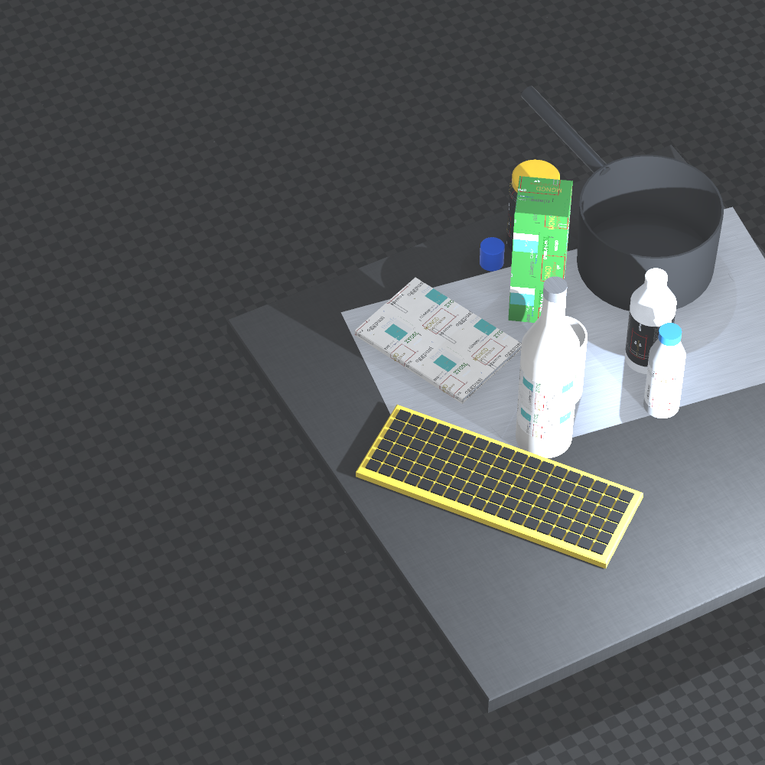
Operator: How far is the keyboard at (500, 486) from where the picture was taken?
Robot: 397 centimetres
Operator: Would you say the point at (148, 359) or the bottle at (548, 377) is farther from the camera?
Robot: the point at (148, 359)
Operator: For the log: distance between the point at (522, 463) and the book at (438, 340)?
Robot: 25 centimetres
